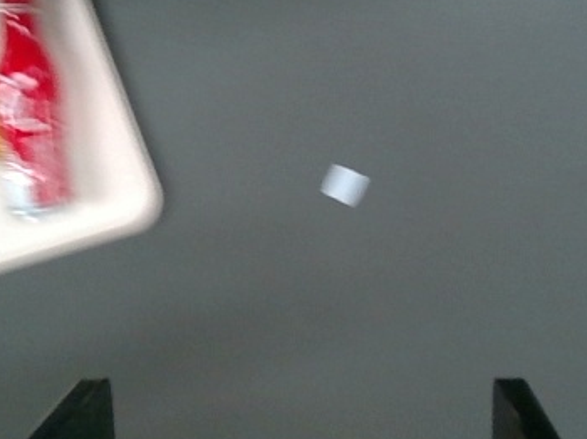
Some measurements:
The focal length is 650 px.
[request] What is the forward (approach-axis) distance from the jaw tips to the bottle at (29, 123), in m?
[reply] Roughly 0.368 m.
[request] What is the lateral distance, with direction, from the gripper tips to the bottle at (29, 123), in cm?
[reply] 23.8 cm left, roughly.
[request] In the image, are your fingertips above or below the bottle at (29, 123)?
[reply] In the image, the fingertips are below the bottle at (29, 123).
